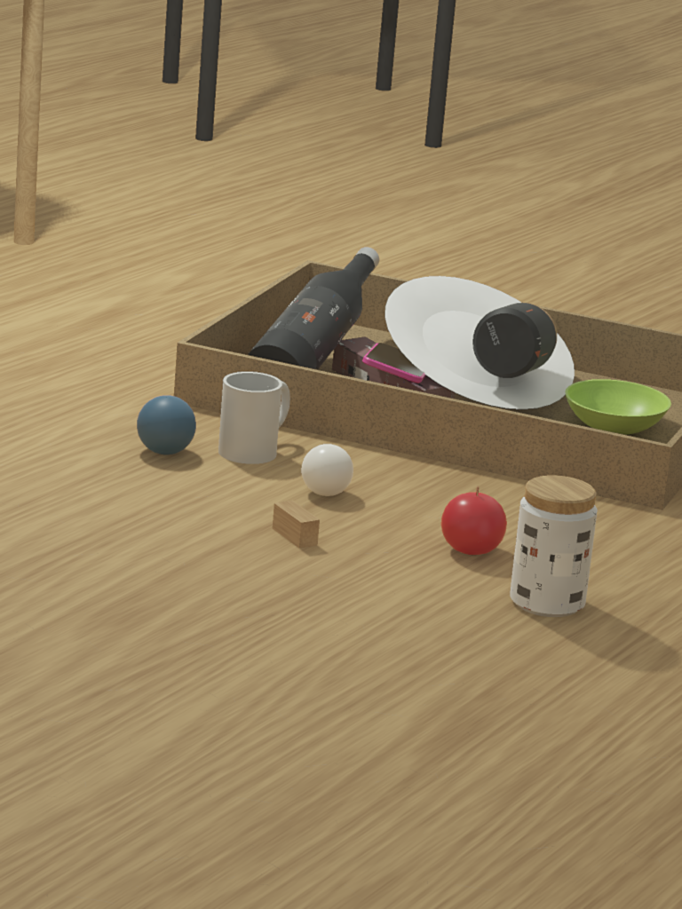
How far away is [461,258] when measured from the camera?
12.612ft

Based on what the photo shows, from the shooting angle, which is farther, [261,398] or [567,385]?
[567,385]

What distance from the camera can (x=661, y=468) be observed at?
2988mm

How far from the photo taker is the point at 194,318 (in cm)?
349.5

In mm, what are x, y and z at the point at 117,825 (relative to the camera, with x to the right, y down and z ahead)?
(-185, 307, 2240)

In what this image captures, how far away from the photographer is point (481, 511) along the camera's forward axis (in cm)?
280.5

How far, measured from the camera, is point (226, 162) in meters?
4.23

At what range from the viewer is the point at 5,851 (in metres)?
2.18

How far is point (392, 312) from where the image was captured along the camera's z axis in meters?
3.28

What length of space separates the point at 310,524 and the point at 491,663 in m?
0.31

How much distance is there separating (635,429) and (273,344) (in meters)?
0.44

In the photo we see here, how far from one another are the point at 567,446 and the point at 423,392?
0.588 ft

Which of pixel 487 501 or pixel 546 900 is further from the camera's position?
pixel 487 501

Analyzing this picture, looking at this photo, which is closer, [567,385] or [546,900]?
[546,900]

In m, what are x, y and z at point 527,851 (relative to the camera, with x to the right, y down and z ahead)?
(0.155, 0.331, 2.255)

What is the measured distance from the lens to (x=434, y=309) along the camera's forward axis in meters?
3.33

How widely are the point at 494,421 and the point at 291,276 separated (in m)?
0.51
